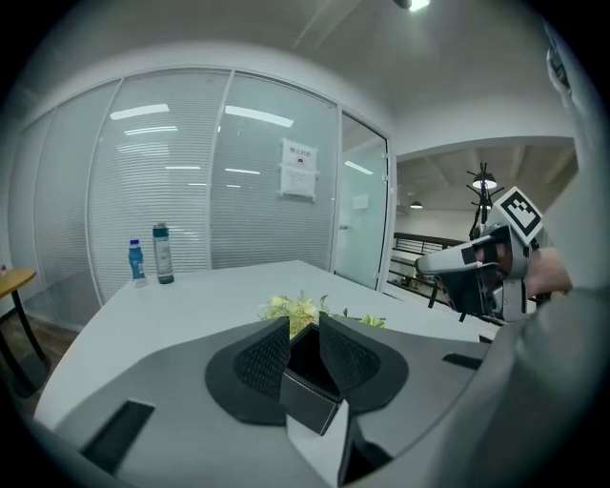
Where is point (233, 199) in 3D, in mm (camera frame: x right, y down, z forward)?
(-528, -341, 975)

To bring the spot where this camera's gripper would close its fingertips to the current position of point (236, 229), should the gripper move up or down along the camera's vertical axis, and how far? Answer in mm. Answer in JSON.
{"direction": "up", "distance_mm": 177}

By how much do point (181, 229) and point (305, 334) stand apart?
1.109m

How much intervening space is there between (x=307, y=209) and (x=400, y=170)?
13.941ft

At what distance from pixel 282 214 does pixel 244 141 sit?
2.189 feet

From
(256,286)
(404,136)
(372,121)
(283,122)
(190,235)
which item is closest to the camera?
(256,286)

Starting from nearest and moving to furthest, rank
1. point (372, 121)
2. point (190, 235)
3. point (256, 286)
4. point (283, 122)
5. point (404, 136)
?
point (256, 286) < point (190, 235) < point (283, 122) < point (372, 121) < point (404, 136)

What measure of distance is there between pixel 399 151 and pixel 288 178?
188.8 centimetres

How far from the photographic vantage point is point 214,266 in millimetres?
978

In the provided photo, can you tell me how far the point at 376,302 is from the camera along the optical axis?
0.482m

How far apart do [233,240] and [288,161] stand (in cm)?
78.6

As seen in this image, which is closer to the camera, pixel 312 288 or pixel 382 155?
pixel 312 288

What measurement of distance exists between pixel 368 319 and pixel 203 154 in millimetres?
1303

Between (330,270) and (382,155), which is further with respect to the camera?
(382,155)

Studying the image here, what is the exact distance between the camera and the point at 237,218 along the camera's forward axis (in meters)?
1.012

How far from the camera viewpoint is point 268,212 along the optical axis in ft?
3.644

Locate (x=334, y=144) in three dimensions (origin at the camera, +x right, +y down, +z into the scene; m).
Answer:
(0.292, -1.035, 1.276)

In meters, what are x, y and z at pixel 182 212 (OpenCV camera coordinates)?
(-0.859, -0.235, 0.813)

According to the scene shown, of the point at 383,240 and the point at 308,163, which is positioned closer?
the point at 308,163

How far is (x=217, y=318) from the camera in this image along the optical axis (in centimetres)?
34.2

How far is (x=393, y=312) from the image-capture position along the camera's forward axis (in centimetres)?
41.9

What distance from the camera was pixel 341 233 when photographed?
7.784 feet

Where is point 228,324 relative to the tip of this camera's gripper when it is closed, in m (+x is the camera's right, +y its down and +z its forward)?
(-0.212, 0.156, 0.217)

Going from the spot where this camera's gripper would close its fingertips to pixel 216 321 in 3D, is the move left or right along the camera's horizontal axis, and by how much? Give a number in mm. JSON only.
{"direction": "left", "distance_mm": 249}

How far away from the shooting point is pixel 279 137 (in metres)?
1.037

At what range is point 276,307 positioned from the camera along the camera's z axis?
1.149ft

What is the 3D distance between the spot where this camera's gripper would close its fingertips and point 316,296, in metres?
0.440
